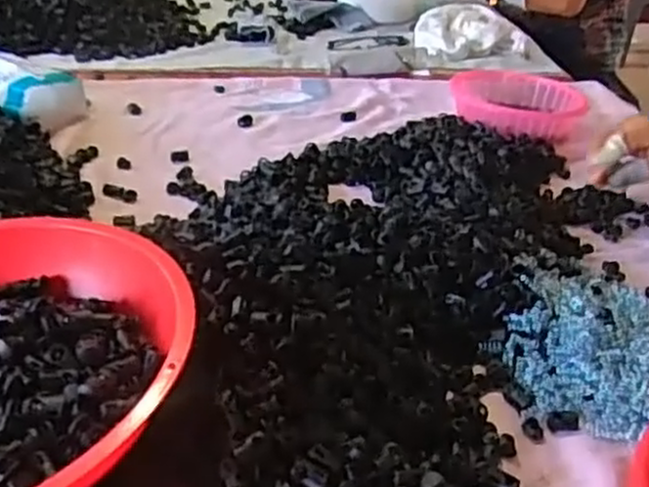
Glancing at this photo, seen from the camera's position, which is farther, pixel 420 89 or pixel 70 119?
pixel 420 89

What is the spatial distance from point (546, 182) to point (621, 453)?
41.2 cm

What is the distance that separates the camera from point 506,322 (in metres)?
0.550

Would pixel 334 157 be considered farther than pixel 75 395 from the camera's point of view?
Yes

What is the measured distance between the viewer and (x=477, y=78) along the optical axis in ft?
3.351

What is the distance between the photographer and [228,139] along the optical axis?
0.917 meters

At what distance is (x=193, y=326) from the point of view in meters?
0.411

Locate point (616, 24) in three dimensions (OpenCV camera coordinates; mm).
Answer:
(601, -451, 1509)

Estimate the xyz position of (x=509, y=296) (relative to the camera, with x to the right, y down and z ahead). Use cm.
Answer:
(14.0, 4.0, 56.1)

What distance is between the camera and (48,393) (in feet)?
1.322

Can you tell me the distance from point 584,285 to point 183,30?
34.69 inches

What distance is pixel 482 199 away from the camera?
692mm

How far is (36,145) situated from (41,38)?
0.418m

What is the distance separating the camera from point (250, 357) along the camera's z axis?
18.36 inches

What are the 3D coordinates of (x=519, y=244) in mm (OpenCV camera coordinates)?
(168, 1, 637)

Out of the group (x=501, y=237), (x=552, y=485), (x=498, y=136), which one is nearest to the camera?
(x=552, y=485)

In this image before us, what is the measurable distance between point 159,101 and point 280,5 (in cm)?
55.1

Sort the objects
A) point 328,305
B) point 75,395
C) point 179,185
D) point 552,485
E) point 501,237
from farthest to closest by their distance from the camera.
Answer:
1. point 179,185
2. point 501,237
3. point 328,305
4. point 552,485
5. point 75,395

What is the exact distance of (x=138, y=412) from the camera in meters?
0.380

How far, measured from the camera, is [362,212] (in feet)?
2.077

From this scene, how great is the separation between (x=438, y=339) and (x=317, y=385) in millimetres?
121

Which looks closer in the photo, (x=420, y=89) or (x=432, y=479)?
(x=432, y=479)

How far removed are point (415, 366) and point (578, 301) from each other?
0.502ft
